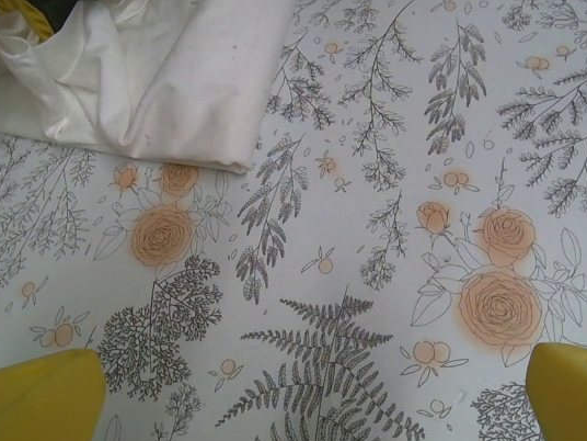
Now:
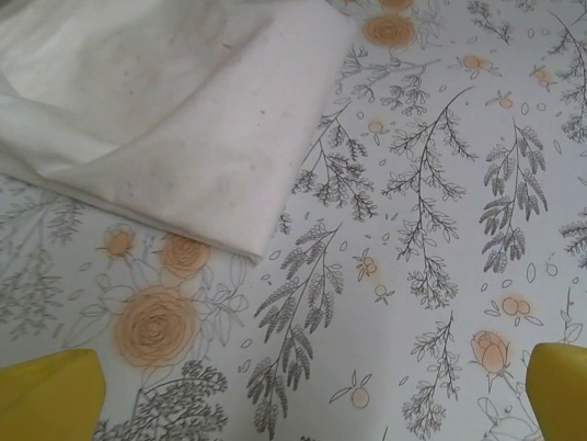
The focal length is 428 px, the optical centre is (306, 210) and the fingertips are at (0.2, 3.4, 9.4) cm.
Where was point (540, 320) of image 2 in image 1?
[477, 187]
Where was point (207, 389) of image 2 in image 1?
[205, 275]
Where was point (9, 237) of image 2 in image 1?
[42, 186]
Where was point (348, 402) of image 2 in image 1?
[316, 270]
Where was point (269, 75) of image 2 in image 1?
[229, 16]
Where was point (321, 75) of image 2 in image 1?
[277, 7]
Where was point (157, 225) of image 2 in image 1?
[153, 158]
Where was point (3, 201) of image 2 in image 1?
[33, 160]
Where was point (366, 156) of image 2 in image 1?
[323, 74]
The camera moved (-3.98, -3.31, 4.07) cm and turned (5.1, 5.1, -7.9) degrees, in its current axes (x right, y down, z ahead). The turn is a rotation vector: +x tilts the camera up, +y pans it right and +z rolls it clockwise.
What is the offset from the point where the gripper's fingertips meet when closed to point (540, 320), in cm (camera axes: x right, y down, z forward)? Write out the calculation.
Match in image 1: (477, 187)
Lens distortion: small
Corrected for the turn = (477, 187) rotated by (-5.1, -5.1, 7.9) degrees = (433, 246)
Shift in x = 433 - 540 = -107 px
Pixels from centre = 433 - 306 = 127 px
Depth = (focal length * move right - pixels from centre * move ahead) / shift = (428 * (-3.98) - 127 * 4.07) / (-107) = (-1703.44 - 516.89) / (-107) = -2220.33 / (-107) = 20.8 cm
Right of the camera: about 11.6 cm
Down from the camera: about 5.4 cm
Offset = (right, down, depth) - fingertips = (11.6, 5.4, 20.8) - (0.2, 3.4, 9.4) = (11.4, 2.0, 11.4) cm
If I closed now, would that point be between the fingertips? no
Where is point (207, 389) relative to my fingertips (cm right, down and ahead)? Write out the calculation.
Match in image 1: (205, 275)
Lens distortion: small
Corrected for the turn = (205, 275) rotated by (-5.1, -5.1, 7.9) degrees = (151, 299)
Shift in y = 299 - 389 = -90 px
Pixels from centre = 299 - 210 = 89 px
Depth = (focal length * move down - pixels from centre * move ahead) / shift = (428 * (-3.31) - 89 * 4.07) / (-90) = (-1416.68 - 362.23) / (-90) = -1778.91 / (-90) = 19.8 cm
Right of the camera = (x - centre x) * depth / focal length = (207 - 306) * 19.8 / 428 = -4.6 cm
Down from the camera = (y - centre y) * depth / focal length = (389 - 210) * 19.8 / 428 = 8.3 cm
Offset = (right, down, depth) - fingertips = (-4.6, 8.3, 19.8) - (0.2, 3.4, 9.4) = (-4.8, 4.9, 10.4) cm
If I closed now, would that point be between the fingertips? no
